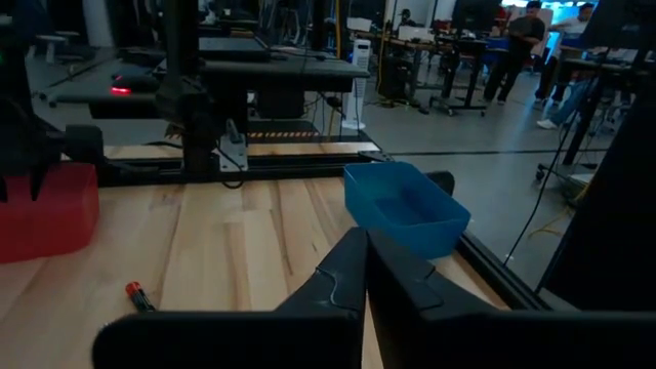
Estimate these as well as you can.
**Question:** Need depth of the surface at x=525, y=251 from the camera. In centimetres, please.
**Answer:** It's about 185.4 centimetres away.

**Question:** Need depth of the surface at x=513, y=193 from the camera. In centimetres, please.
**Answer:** It's about 251.9 centimetres away.

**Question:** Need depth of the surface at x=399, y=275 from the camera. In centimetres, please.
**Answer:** It's about 7.2 centimetres away.

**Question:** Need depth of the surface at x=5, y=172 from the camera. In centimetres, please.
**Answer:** It's about 35.7 centimetres away.

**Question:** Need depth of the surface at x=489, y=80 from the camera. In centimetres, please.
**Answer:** It's about 443.7 centimetres away.

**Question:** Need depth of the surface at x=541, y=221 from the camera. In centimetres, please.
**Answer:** It's about 215.2 centimetres away.

